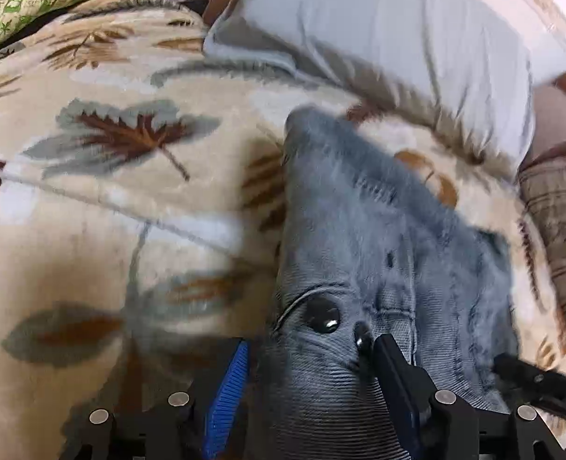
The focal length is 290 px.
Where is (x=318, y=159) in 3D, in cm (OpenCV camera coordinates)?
(1.9, -4.0, 15.9)

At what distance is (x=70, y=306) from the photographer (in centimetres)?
11.8

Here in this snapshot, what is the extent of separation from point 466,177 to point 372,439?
0.466 m

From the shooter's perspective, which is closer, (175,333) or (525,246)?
(175,333)

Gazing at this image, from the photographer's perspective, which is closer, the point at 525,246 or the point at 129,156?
the point at 129,156

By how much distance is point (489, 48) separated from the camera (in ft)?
1.195

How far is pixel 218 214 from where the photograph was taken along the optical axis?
188mm

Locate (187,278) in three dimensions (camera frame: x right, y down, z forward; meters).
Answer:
(-0.054, 0.026, 0.155)

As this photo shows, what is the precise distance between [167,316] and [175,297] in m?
0.012

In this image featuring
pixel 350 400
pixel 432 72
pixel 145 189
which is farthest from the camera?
pixel 432 72

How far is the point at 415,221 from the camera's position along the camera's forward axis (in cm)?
16.8

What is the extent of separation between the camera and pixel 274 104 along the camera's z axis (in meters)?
0.307

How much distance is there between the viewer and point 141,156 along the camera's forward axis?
0.644 ft

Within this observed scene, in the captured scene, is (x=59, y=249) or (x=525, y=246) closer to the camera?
(x=59, y=249)

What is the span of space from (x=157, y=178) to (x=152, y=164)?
1.6cm

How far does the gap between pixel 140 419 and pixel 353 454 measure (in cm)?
6.9

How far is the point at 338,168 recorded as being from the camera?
16.3 cm

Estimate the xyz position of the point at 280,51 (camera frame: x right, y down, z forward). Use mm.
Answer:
(-8, -249, 350)

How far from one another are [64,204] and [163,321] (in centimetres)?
10.5

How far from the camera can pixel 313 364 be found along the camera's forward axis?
9.5cm

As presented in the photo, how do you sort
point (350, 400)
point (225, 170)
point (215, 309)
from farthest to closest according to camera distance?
point (225, 170), point (215, 309), point (350, 400)

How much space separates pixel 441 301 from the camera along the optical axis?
136 millimetres

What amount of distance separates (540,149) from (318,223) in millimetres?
794
